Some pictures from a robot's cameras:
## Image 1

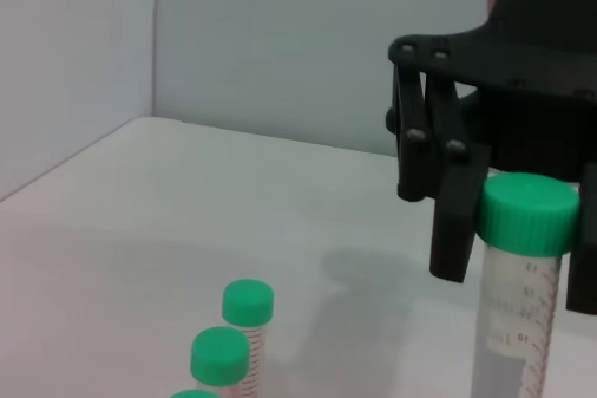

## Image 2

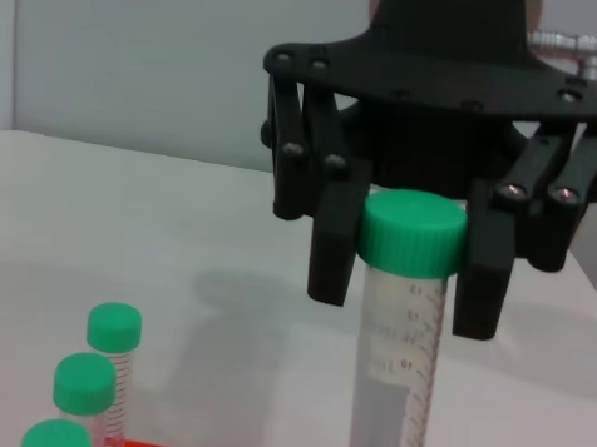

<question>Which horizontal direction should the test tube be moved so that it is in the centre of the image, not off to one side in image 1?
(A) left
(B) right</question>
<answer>A</answer>
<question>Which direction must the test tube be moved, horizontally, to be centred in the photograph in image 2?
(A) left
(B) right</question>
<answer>A</answer>
